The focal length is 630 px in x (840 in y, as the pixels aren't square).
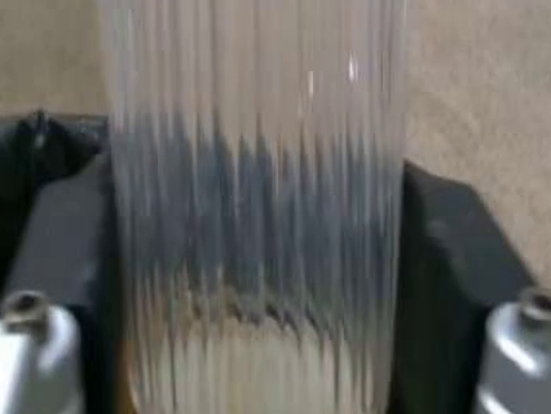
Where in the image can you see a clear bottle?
(251, 108)

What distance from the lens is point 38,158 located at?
0.18 metres

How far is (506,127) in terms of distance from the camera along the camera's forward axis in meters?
0.94

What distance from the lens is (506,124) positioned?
0.94 metres

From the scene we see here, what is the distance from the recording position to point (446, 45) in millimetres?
1009

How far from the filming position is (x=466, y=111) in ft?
3.07

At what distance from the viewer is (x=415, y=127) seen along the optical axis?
0.88m

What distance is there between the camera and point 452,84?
96.0cm
